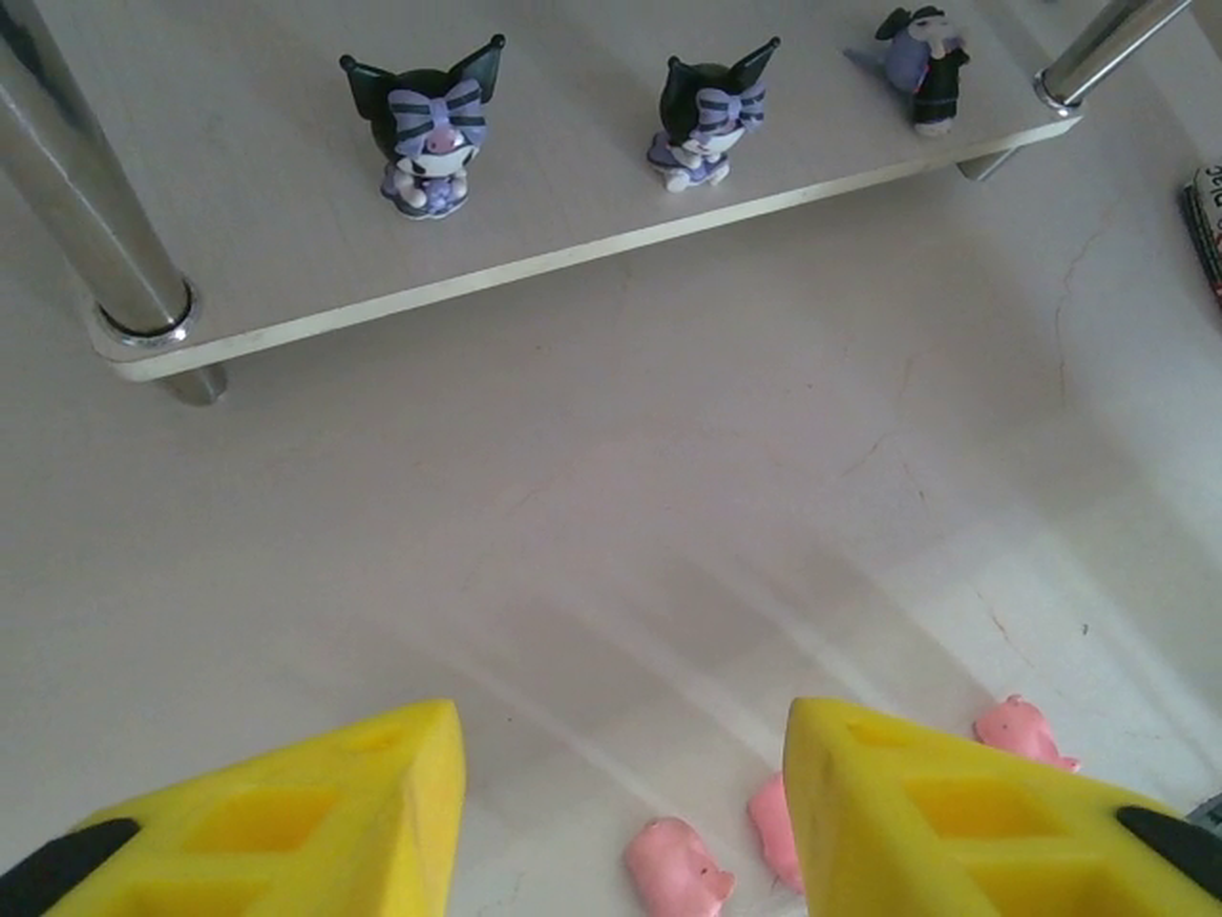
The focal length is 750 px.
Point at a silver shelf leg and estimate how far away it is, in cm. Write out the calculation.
Position in the image: (62, 163)
Opposite edges: (28, 205), (115, 157)
Apparent size = √((115 - 28)² + (205 - 157)²) = 99 px
Physical size ≈ 2.3 cm
Distance from the camera = focal length · physical size / apparent size = 750 · 2.3 / 99 = 17.4 cm
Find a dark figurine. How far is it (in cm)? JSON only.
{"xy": [422, 113], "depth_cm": 23.6}
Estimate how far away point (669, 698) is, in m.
0.321
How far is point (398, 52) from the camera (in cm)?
30.5
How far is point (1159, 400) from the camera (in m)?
0.454
